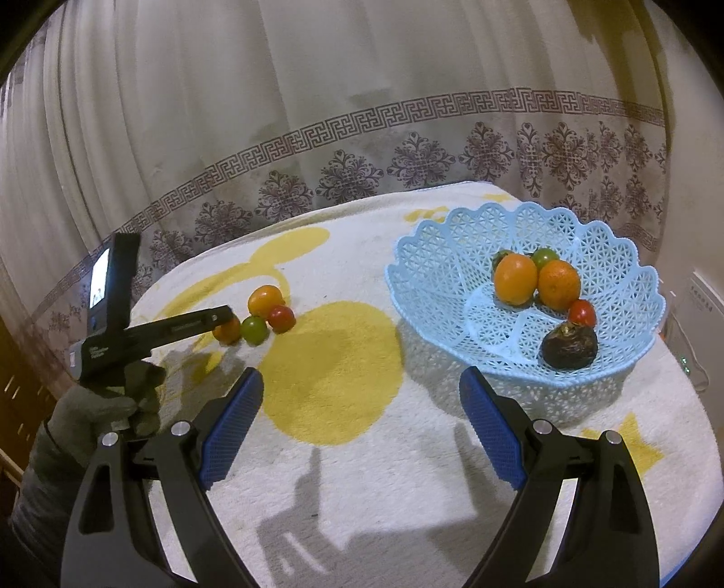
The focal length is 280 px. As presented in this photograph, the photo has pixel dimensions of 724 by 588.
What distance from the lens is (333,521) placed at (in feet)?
0.41

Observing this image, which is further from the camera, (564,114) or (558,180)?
(558,180)

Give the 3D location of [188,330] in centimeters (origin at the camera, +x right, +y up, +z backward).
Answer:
(-14.3, -2.9, -20.1)

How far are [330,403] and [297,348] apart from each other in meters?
0.08

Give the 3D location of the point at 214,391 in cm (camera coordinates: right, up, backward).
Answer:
(-14.3, -9.5, -23.9)

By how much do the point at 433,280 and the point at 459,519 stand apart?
18.2 cm

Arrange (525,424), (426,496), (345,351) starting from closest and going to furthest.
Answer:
1. (525,424)
2. (426,496)
3. (345,351)

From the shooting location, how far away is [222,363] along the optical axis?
0.27 metres

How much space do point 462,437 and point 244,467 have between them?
0.512 feet

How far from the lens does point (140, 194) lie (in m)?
0.51

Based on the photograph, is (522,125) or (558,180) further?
(558,180)

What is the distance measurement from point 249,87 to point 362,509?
65.8 cm

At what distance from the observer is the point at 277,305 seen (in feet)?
0.94

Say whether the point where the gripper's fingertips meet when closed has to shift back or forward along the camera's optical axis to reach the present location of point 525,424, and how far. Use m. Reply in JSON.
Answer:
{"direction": "back", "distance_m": 0.060}

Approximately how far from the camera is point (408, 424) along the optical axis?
164 mm

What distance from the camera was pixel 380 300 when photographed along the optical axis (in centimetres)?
27.5

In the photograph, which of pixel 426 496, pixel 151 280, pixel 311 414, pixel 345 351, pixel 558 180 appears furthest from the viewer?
pixel 151 280

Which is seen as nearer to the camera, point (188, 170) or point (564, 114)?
point (564, 114)

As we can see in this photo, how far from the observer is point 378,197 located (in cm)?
46.8

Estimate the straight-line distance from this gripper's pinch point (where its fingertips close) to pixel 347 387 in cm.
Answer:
8.3

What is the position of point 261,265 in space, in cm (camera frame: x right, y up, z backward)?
(-15.8, 5.0, -43.0)

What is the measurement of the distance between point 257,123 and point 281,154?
0.09m

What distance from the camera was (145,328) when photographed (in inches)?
6.48

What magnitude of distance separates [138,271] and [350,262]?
57.5cm

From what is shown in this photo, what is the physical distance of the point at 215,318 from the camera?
9.61 inches

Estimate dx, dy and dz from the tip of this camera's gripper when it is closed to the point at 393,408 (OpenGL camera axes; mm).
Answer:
(22, -40, -48)

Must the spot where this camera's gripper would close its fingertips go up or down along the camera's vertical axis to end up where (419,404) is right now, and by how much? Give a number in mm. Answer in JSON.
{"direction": "down", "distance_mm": 36}
